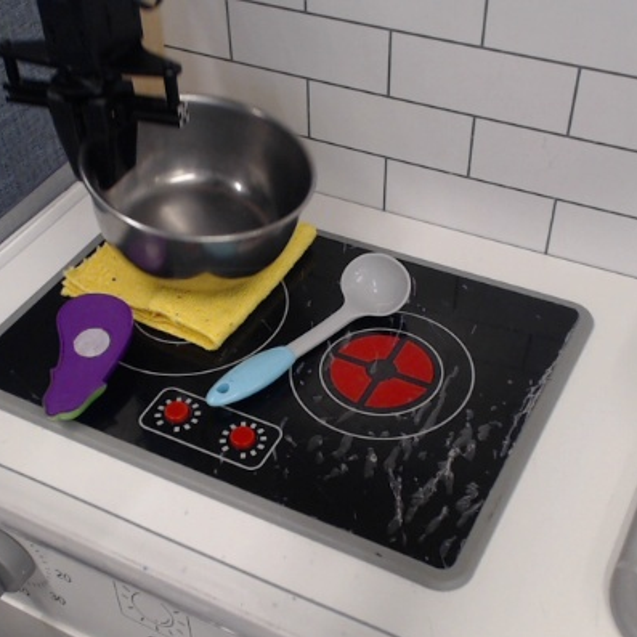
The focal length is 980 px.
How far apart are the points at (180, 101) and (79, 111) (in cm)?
5.7
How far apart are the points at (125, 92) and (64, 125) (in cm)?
3.7
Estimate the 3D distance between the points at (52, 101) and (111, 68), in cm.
4.1
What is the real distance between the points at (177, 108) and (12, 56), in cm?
9.1
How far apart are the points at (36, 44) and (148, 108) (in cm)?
7.3
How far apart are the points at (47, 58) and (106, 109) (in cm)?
4.0
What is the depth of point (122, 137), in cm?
51.2
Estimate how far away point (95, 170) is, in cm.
52.4
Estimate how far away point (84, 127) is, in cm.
51.2
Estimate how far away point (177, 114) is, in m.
0.48
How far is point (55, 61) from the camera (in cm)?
47.9
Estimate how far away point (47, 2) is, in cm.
46.0
